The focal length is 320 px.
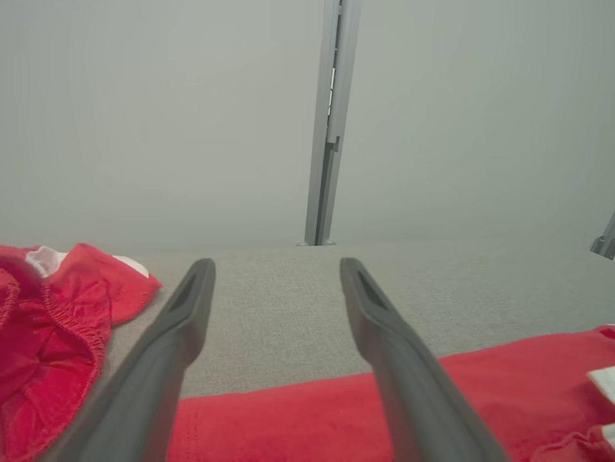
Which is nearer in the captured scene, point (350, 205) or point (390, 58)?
point (390, 58)

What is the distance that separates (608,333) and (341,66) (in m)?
0.600

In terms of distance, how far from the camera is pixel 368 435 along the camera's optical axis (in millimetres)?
206

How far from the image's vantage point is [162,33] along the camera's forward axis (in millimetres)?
529

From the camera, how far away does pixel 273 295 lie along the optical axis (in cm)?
36.4

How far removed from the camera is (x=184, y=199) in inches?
25.86

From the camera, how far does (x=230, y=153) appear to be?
0.652 m

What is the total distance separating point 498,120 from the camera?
0.811m

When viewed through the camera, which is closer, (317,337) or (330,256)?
(317,337)

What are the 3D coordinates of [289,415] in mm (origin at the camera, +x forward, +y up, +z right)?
(213, -123, -12)

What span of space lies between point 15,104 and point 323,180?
614mm

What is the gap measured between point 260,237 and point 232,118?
0.273m

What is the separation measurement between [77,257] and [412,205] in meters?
0.752

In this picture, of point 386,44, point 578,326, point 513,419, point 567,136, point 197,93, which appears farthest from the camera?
point 567,136

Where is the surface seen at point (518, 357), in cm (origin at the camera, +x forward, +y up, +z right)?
(27.7, -10.5, 17.6)

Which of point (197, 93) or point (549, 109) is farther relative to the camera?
point (549, 109)

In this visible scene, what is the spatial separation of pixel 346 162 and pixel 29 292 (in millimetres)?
639

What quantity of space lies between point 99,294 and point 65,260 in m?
0.044

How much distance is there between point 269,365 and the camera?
27.2 cm

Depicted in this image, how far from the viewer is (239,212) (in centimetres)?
70.7

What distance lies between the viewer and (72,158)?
0.557m

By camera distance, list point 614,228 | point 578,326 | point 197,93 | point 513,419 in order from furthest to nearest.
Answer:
point 614,228 → point 197,93 → point 578,326 → point 513,419

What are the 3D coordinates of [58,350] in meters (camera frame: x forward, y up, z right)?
(0.236, -0.096, -0.199)
